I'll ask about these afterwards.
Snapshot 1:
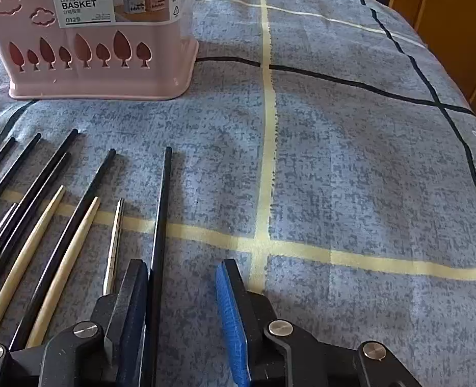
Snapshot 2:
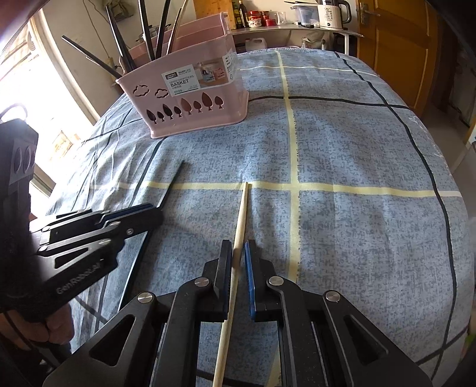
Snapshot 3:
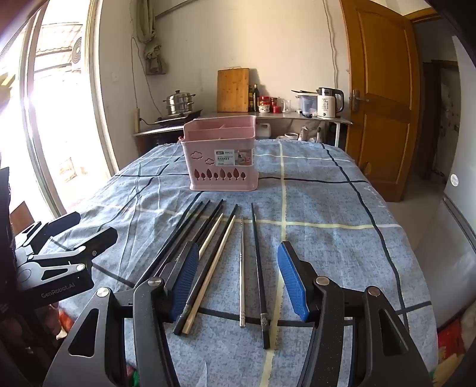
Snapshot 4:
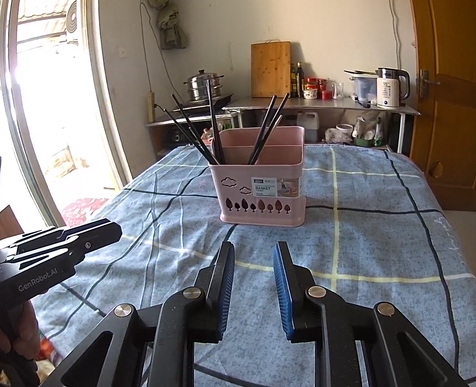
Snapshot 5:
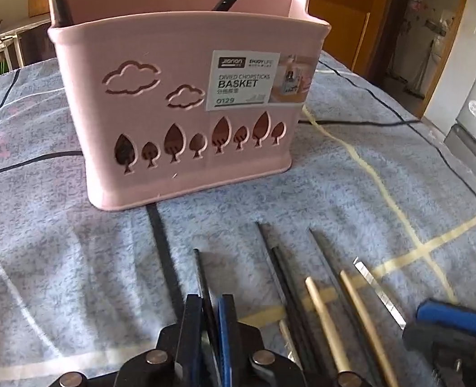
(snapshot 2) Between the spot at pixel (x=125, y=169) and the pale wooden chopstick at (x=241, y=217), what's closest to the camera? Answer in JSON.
{"estimate": "pale wooden chopstick at (x=241, y=217)"}
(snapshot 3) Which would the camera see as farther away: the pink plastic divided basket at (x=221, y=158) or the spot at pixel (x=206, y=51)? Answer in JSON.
{"estimate": "spot at pixel (x=206, y=51)"}
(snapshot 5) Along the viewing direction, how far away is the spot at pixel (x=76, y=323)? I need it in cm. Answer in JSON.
{"estimate_cm": 10.1}
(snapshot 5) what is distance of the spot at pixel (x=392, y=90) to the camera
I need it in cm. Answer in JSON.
{"estimate_cm": 284.8}
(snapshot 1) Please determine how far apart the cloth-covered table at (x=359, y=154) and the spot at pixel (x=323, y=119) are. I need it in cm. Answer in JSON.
{"estimate_cm": 3.3}
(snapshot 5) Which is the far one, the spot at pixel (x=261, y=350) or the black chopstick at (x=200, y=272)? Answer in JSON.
{"estimate": "black chopstick at (x=200, y=272)"}
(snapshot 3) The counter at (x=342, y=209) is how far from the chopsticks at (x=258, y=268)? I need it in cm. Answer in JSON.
{"estimate_cm": 19.3}
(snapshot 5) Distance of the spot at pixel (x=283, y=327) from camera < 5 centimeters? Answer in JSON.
{"estimate": false}
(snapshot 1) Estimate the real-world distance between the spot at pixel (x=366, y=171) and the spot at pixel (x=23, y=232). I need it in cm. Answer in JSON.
{"estimate_cm": 18.6}
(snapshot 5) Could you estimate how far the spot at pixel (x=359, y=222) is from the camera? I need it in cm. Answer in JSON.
{"estimate_cm": 17.5}
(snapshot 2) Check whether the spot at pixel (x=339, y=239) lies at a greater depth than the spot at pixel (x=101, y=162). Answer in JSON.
{"estimate": false}
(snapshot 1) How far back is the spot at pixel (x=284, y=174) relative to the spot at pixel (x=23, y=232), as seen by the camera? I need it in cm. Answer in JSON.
{"estimate_cm": 3.6}
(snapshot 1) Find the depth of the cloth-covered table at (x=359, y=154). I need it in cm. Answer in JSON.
{"estimate_cm": 17.6}
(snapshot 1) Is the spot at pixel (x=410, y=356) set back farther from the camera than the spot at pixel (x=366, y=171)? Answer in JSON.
{"estimate": false}
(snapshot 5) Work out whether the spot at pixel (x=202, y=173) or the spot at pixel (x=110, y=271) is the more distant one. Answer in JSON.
{"estimate": "spot at pixel (x=202, y=173)"}
